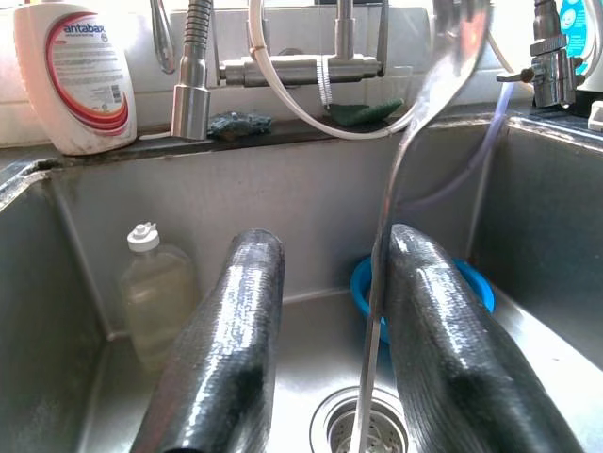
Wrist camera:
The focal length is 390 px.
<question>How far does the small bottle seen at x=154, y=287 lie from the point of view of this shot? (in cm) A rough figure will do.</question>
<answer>The camera is 37 cm from the small bottle seen at x=154, y=287.</answer>
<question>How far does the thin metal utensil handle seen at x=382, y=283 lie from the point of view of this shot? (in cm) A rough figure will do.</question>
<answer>The camera is 9 cm from the thin metal utensil handle seen at x=382, y=283.</answer>
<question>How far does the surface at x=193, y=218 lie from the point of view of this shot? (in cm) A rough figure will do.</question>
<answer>The camera is 42 cm from the surface at x=193, y=218.</answer>
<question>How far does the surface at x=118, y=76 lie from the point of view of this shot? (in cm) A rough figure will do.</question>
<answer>The camera is 37 cm from the surface at x=118, y=76.</answer>
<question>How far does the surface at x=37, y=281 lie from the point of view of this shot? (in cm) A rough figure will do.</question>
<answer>The camera is 31 cm from the surface at x=37, y=281.</answer>
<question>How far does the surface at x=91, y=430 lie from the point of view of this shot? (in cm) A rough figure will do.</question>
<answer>The camera is 35 cm from the surface at x=91, y=430.</answer>
